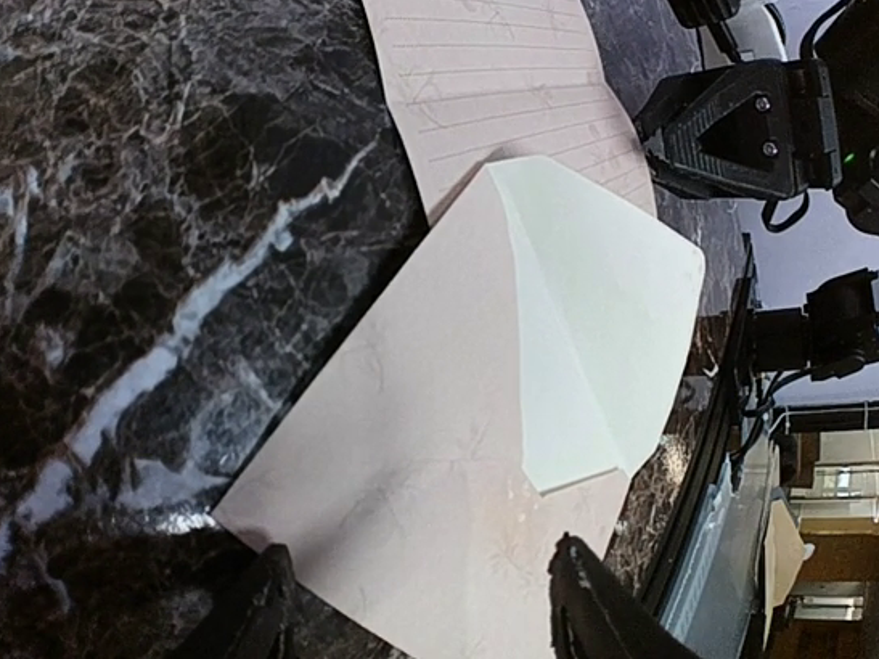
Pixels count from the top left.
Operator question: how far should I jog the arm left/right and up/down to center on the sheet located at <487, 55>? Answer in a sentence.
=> Move 2.2 centimeters to the right and 8.4 centimeters up.
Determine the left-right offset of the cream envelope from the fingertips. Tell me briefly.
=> Maybe 1.5 centimeters to the right.
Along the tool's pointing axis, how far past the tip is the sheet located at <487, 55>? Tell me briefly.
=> Something like 12.4 centimeters.
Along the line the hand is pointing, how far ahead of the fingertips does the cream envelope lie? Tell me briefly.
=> 5.1 centimeters along the approach axis.
